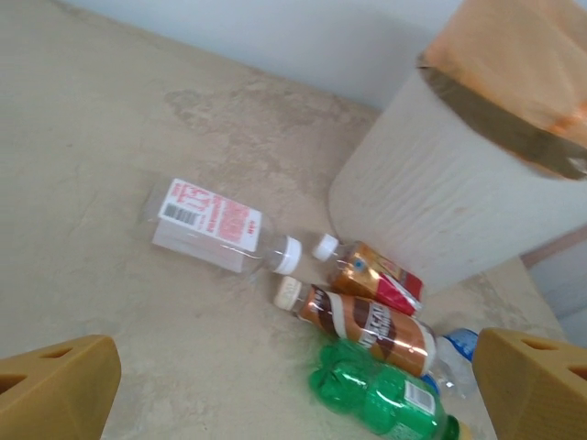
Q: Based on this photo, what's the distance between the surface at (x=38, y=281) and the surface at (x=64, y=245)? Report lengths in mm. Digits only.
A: 37
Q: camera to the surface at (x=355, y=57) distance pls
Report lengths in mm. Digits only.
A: 654
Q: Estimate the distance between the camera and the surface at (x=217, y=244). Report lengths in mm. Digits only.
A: 329
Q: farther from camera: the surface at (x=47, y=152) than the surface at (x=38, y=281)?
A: yes
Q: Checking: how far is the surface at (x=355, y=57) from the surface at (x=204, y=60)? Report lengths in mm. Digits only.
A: 277
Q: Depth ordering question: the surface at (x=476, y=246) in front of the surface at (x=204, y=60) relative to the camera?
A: yes
